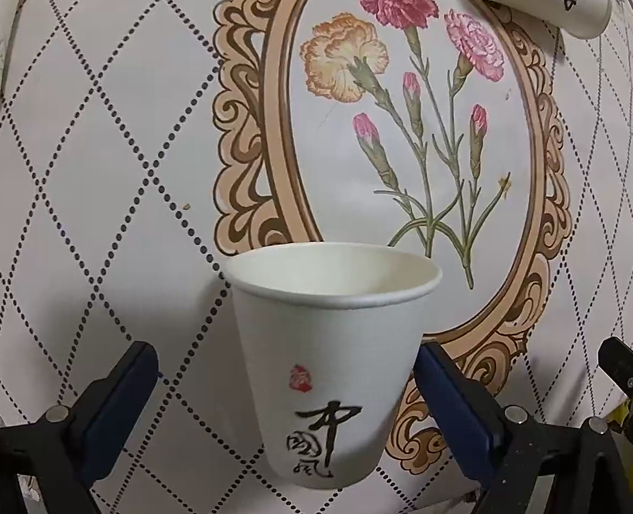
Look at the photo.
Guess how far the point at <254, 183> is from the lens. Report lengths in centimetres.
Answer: Close to 16.4 cm.
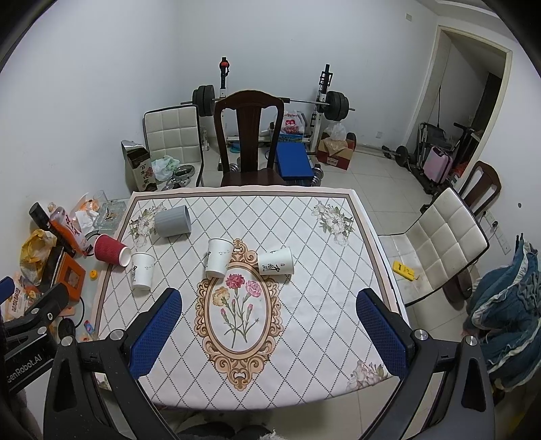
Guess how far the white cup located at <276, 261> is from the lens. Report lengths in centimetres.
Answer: Close to 49.6 cm.
